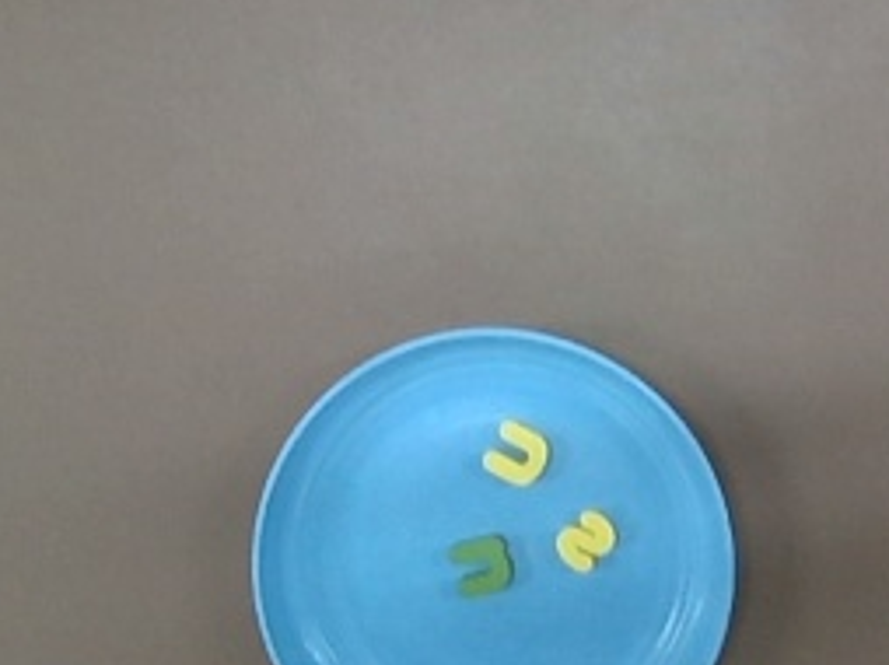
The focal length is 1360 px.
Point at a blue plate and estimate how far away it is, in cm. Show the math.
Location: (498, 628)
Opposite edges: (253, 568), (733, 568)
Size in the image = 733 − 253 = 480 px
Real size ≈ 19.8 cm
Depth = focal length × real size ÷ size in the image = 1360 × 19.8 ÷ 480 = 56.1 cm
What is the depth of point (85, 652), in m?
0.585
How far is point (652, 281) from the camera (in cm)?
57.7
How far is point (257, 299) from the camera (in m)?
0.582
